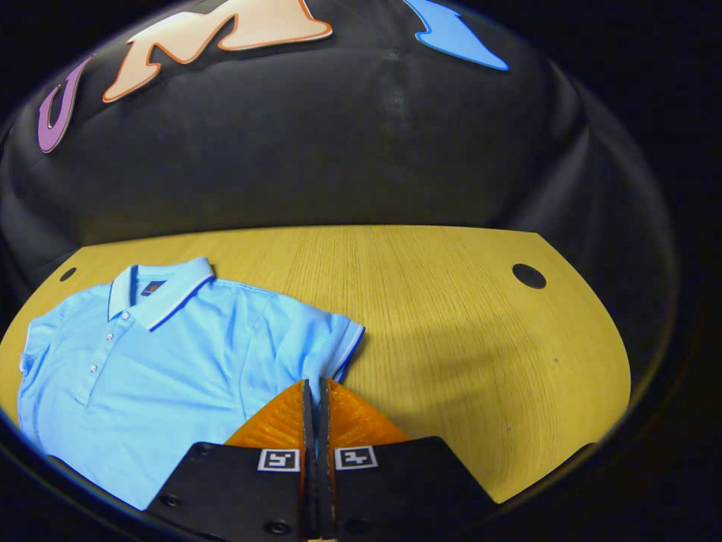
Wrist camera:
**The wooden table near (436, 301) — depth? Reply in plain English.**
In this image, the depth of the wooden table near (436, 301) is roughly 0.24 m.

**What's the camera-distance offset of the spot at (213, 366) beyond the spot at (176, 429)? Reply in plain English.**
In this image, the spot at (213, 366) is behind the spot at (176, 429) by roughly 0.05 m.

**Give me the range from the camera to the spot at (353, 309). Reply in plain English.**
The picture puts the spot at (353, 309) at a depth of 0.22 m.

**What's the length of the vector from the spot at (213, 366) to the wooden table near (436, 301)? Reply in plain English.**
Measured point to point, the spot at (213, 366) and the wooden table near (436, 301) are 0.22 m apart.

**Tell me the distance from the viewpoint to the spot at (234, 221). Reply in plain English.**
The picture puts the spot at (234, 221) at a depth of 0.34 m.

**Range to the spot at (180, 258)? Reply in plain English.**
The camera is separated from the spot at (180, 258) by 0.28 m.

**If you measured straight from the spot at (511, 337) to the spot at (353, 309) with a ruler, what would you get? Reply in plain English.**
Going straight from the spot at (511, 337) to the spot at (353, 309) covers 0.17 m.

